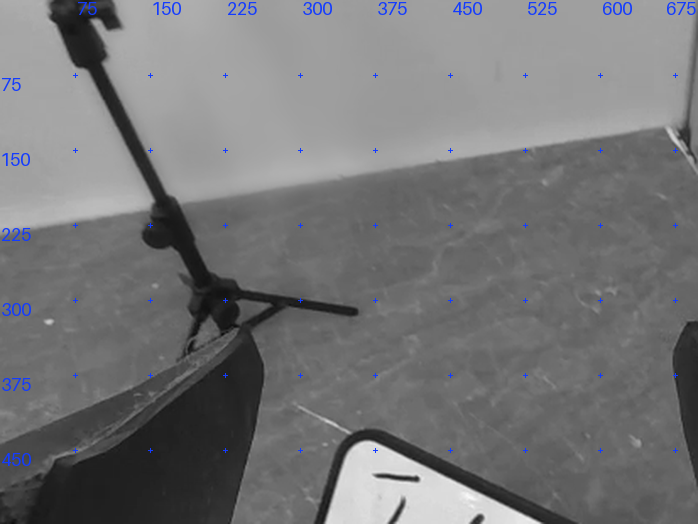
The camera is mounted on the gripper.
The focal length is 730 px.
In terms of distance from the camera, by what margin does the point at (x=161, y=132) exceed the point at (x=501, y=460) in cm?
Something like 28.9 cm.
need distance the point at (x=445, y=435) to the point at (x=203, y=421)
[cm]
Close to 43.8 cm.
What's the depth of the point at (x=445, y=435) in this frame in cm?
53.7 cm, roughly.
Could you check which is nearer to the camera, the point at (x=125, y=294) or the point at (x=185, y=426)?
Closer: the point at (x=185, y=426)
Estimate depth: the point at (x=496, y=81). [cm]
About 74.7 cm.
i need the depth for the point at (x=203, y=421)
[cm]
12.2 cm or so.
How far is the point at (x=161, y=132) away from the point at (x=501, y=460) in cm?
I get 49.8 cm.
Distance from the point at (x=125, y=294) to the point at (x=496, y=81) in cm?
Roughly 42.1 cm.
